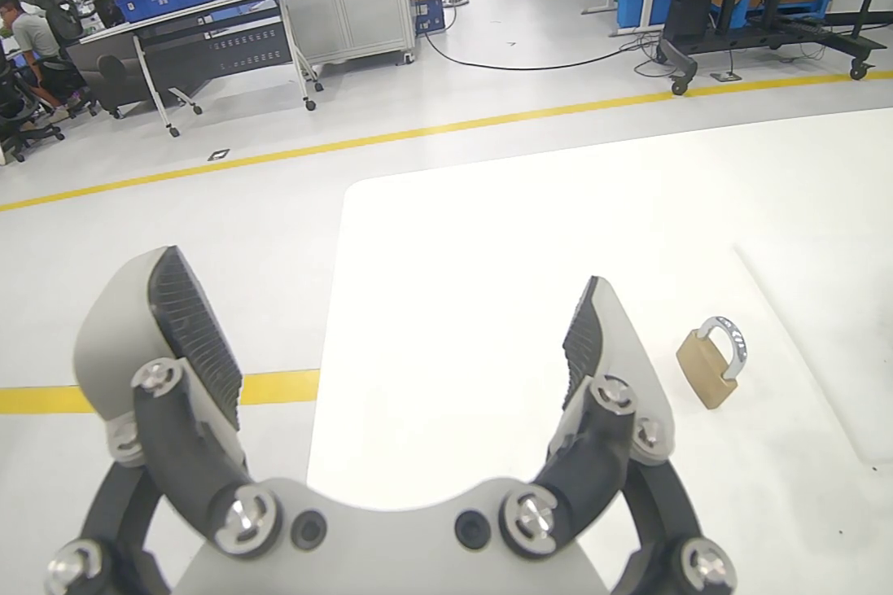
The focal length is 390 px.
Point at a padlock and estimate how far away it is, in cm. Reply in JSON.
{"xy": [712, 360], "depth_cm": 25.0}
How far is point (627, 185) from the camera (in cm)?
43.0
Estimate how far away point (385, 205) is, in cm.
47.6
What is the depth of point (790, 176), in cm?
39.8
